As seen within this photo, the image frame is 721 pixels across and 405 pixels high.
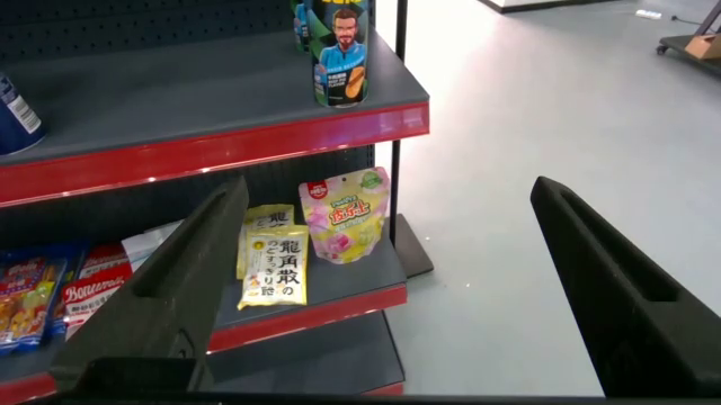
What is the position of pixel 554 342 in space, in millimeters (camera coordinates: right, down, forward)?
(644, 468, 1238)

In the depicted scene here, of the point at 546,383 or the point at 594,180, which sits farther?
the point at 594,180

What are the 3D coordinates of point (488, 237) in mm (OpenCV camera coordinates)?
(527, 150, 1544)

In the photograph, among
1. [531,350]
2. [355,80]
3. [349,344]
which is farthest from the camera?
[531,350]

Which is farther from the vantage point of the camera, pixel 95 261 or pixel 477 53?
pixel 477 53

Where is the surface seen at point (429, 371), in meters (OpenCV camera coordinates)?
(0.217, 0.532, 1.167)

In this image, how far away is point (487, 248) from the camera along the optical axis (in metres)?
1.506

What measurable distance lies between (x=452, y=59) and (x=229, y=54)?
2.326 m

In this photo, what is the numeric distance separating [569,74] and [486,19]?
964 mm

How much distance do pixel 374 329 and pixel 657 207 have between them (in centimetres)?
145.9

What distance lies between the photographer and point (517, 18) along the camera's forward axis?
3.123 meters

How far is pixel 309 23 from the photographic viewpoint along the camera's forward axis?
15.90 inches

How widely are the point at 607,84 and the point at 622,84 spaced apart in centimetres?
9.7

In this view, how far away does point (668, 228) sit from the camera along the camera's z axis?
1605 millimetres

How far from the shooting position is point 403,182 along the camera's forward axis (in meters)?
1.762

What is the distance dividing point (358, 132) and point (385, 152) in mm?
1488

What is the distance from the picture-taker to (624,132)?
2075 mm

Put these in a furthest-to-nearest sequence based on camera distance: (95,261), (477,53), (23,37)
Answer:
(477,53) → (95,261) → (23,37)

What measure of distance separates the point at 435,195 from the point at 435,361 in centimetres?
75.8

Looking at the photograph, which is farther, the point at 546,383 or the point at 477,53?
the point at 477,53

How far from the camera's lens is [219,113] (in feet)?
1.473

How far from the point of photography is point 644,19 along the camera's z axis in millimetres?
3135

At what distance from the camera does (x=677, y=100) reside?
2301 millimetres
